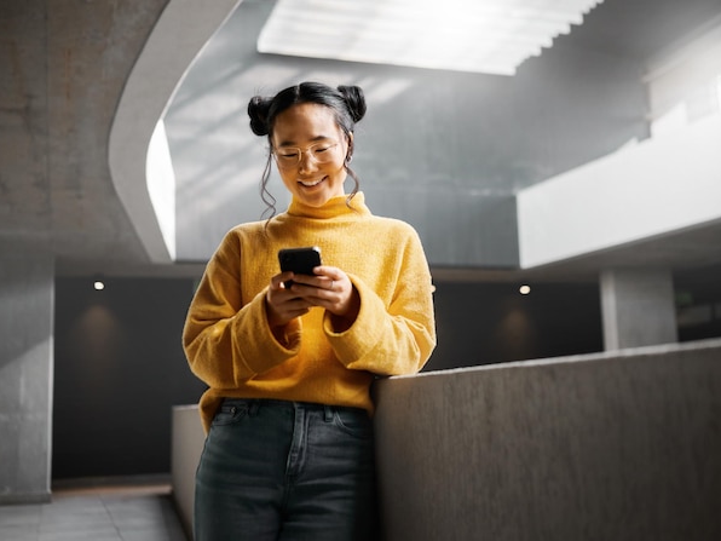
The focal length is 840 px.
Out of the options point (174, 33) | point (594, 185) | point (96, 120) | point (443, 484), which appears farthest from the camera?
point (594, 185)

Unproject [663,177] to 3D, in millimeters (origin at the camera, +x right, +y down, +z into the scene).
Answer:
(3634, -1117, 9989)

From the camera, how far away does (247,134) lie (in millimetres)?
11527

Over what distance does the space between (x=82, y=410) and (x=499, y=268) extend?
679 centimetres

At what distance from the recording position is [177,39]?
4.40m

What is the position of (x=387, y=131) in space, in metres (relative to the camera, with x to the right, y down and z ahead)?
(0.41, -2.10, 12.61)

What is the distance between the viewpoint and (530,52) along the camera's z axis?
1144cm

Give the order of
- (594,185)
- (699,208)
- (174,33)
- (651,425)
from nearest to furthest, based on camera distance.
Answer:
(651,425) < (174,33) < (699,208) < (594,185)

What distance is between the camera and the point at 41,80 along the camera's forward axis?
5.03m

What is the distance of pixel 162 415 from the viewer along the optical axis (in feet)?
43.7

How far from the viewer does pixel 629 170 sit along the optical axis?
35.1 feet

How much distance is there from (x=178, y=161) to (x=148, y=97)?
236 inches

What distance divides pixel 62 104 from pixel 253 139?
6318 mm

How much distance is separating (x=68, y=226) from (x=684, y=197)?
22.7ft

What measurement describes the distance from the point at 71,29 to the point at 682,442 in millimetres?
4219

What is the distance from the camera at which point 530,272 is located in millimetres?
13106

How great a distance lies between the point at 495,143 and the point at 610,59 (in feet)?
9.79

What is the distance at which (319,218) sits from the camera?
1.68 meters

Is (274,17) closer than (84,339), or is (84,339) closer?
(274,17)

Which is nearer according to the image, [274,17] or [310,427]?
[310,427]

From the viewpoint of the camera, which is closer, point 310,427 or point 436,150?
point 310,427

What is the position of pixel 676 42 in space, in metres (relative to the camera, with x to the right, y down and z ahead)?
(5.35, -3.84, 14.08)

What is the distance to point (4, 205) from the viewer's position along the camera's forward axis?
799 centimetres
